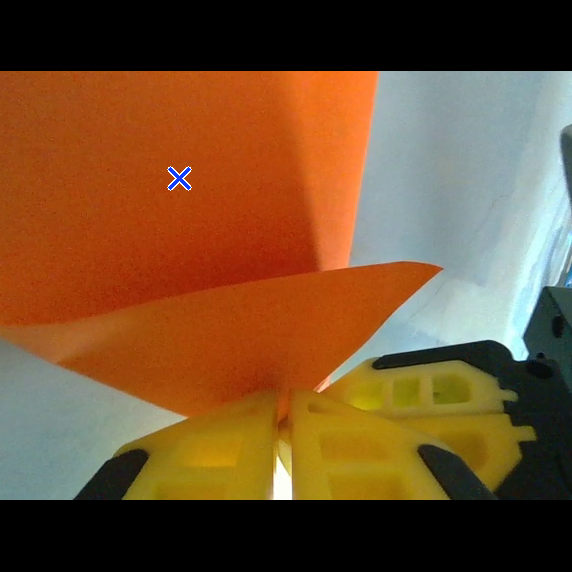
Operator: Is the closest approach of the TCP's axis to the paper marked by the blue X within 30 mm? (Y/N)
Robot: N
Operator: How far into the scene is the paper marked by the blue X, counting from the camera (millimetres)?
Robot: ~72 mm
